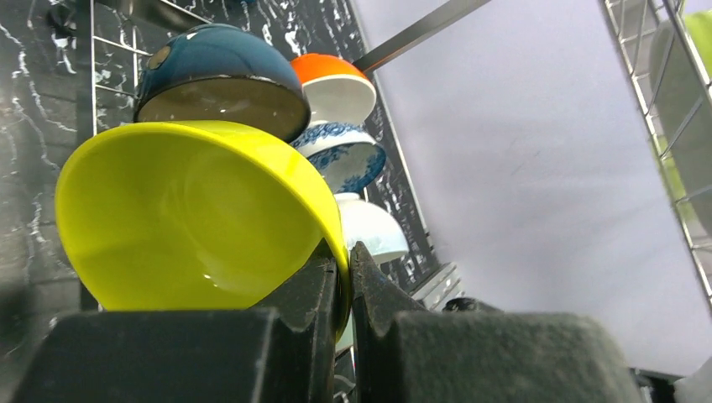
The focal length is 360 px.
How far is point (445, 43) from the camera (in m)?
0.710
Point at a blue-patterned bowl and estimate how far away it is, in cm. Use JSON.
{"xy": [325, 140], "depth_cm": 30.9}
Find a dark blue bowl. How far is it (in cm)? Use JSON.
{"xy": [218, 75], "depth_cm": 21.6}
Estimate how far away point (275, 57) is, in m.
0.245
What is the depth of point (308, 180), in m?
0.123
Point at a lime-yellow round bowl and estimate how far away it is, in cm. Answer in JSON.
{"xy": [199, 209], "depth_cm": 16.9}
